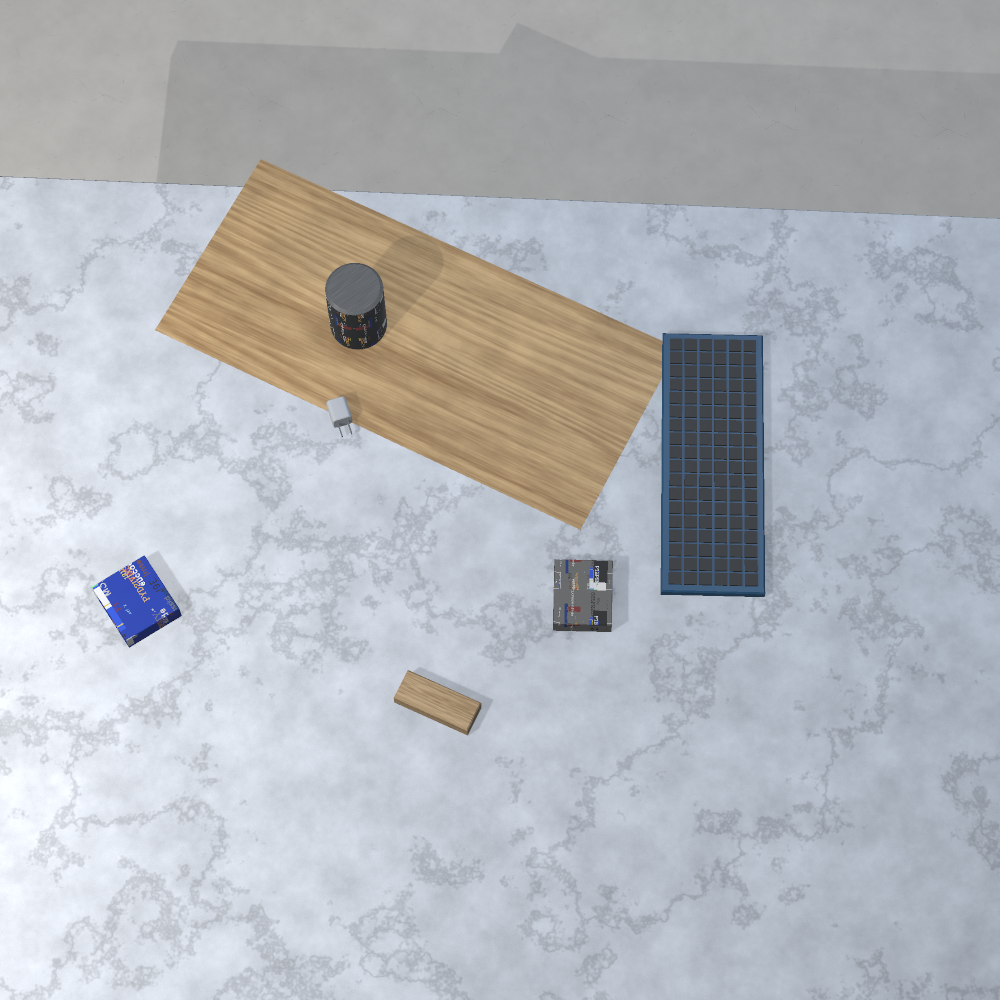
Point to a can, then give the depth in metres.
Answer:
[356,306], 3.420 metres

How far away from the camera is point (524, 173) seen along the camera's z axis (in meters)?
4.335

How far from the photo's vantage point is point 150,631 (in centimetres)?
336.3

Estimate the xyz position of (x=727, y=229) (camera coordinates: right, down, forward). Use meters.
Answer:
(0.301, -0.358, 3.581)

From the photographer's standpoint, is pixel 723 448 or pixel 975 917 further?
pixel 723 448

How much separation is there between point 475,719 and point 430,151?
132.4 centimetres

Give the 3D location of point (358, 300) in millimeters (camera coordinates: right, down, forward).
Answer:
(-179, -252, 3423)

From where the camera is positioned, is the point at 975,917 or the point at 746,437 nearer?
the point at 975,917

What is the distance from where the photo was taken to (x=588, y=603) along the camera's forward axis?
3.355 metres

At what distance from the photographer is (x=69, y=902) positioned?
127.78 inches

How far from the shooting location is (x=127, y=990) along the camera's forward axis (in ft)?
10.514

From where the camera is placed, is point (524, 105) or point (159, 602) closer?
point (159, 602)

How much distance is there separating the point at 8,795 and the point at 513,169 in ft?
4.935

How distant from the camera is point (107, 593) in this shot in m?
3.365

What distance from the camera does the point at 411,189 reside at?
432.6cm

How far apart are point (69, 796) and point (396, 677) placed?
0.424 metres

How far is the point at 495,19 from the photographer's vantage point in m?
4.445

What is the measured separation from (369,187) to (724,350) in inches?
40.09

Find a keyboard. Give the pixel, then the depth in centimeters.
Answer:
(712, 465), 343.8 centimeters
